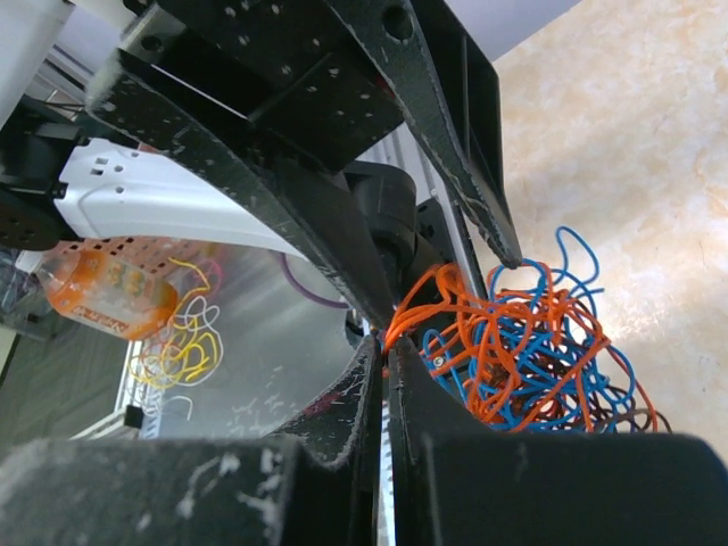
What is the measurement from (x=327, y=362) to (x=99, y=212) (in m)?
0.254

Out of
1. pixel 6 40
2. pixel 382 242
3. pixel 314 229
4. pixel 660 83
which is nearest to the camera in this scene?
pixel 314 229

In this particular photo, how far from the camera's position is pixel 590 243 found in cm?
39.2

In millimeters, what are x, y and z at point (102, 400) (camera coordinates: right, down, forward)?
(-1237, 611, 2433)

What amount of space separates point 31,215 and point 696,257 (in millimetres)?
476

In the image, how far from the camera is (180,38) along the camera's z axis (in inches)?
6.10

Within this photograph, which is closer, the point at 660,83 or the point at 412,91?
the point at 412,91

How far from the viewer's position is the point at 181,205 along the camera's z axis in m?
0.373

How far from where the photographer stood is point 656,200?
37.1cm

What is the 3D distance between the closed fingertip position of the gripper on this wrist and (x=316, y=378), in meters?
0.388

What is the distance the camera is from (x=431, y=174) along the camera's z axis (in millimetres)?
558

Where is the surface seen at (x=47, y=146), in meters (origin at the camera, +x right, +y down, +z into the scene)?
(-0.229, -0.092, 0.375)

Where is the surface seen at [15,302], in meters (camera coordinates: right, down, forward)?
(-2.210, 0.185, 3.293)

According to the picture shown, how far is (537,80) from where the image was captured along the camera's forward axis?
518 mm

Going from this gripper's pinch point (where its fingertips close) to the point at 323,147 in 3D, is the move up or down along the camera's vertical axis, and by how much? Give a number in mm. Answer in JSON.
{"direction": "up", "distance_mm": 72}

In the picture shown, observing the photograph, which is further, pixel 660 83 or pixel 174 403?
pixel 174 403

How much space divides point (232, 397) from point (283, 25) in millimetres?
512

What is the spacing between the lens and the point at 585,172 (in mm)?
426

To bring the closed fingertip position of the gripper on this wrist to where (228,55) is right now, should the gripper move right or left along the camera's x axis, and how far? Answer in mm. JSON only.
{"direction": "left", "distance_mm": 51}

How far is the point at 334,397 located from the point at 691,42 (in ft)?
1.620

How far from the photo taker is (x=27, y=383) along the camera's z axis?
318.6 cm

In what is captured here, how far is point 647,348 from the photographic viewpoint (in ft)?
1.076

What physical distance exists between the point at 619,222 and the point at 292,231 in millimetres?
316

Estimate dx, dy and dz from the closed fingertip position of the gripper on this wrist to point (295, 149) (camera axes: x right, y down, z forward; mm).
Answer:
(-35, -70, 46)

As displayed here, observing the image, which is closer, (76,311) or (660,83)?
(660,83)

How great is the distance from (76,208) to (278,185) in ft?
0.888

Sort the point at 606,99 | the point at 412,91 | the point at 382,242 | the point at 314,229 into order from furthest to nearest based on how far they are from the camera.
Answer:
1. the point at 606,99
2. the point at 382,242
3. the point at 314,229
4. the point at 412,91
